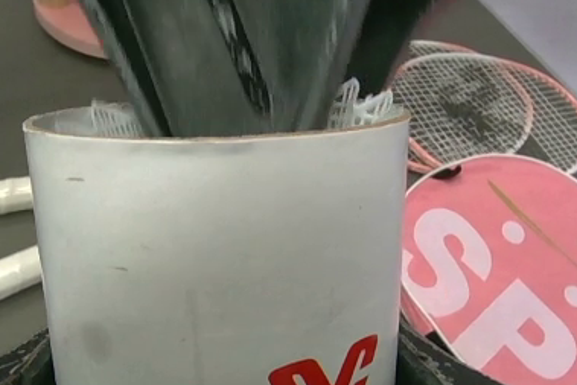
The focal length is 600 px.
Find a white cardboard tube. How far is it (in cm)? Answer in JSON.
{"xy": [221, 271], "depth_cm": 7.6}
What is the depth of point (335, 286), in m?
0.084
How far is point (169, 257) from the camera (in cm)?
7.5
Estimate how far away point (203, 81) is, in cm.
11.8
